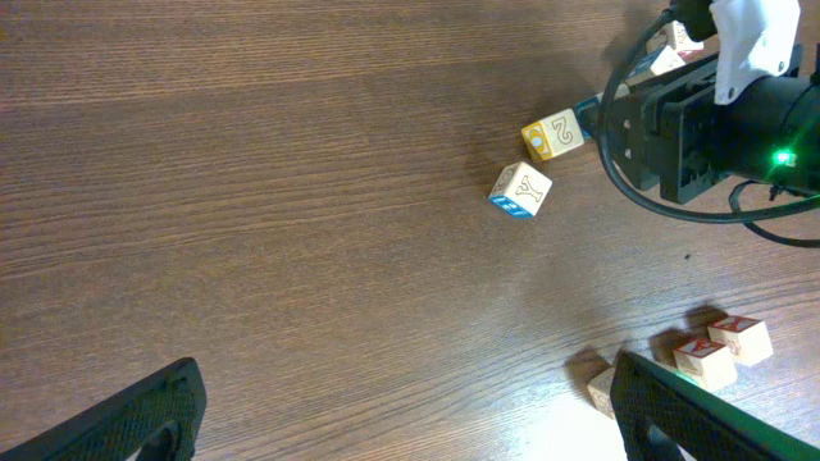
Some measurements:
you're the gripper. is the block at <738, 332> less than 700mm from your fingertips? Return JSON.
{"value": true}
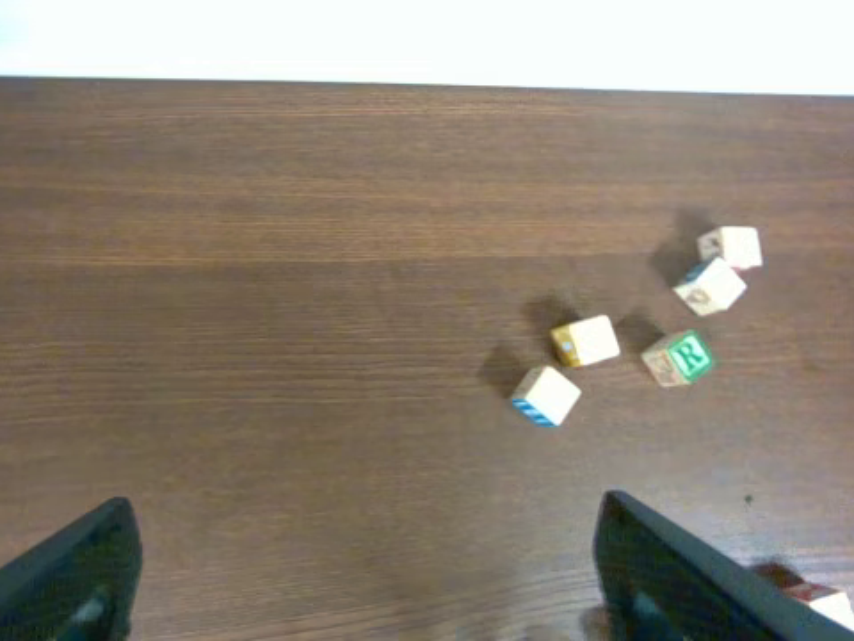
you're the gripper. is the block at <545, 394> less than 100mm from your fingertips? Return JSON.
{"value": false}
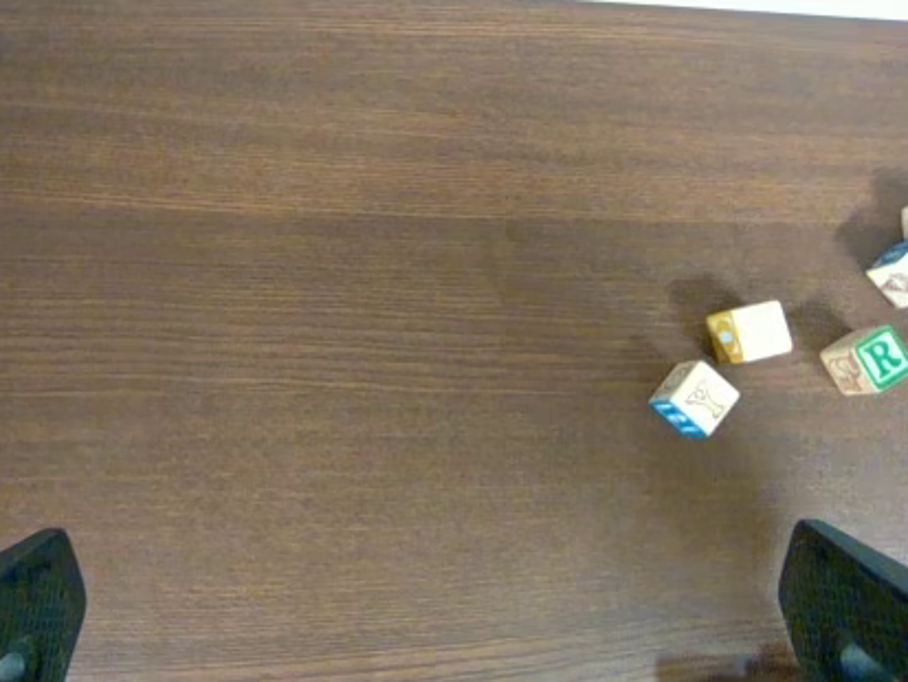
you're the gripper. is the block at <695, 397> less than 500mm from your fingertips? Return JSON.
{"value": true}
